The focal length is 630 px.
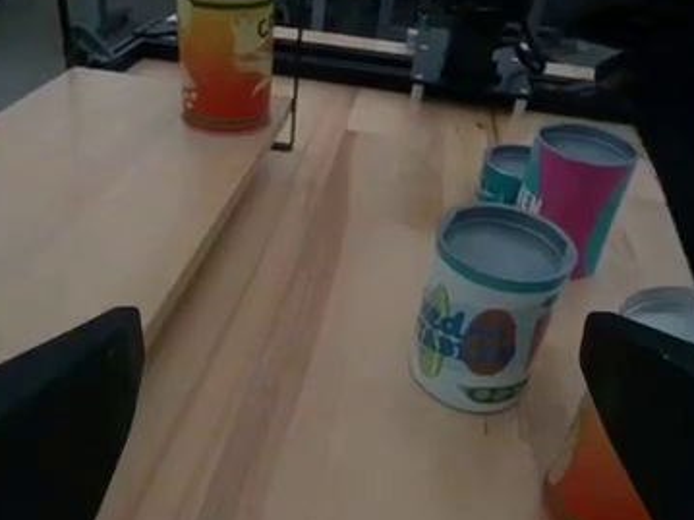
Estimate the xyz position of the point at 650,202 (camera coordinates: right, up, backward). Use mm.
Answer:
(246, 48, -516)

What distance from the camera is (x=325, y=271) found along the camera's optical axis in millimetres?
398

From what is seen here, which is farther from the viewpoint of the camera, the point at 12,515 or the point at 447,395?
the point at 447,395

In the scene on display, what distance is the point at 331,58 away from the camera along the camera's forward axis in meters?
0.689

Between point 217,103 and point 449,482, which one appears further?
point 217,103

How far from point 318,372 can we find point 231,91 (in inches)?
8.30

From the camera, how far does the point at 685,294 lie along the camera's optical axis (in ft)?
0.784

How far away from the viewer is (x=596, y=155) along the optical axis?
393 millimetres

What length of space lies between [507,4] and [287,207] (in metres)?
0.324

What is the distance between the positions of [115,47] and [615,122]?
0.528 metres

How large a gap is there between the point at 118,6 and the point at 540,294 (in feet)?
11.822

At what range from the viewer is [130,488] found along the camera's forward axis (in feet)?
0.858

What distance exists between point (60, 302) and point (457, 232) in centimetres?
18.8

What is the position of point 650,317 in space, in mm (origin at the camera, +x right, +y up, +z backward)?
(110, -21, -232)

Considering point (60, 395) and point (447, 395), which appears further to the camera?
point (447, 395)

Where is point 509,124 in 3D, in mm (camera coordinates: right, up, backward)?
(159, 134, -619)

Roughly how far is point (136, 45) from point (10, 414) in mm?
669

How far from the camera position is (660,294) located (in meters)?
0.239

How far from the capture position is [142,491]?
26.1 cm

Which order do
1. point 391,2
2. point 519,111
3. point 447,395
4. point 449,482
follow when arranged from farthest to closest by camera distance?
point 391,2 > point 519,111 > point 447,395 > point 449,482

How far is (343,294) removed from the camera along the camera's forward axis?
0.379 m

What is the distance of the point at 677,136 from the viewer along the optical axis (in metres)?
0.167

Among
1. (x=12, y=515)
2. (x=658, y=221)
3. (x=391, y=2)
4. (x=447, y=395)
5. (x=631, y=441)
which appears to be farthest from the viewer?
(x=391, y=2)
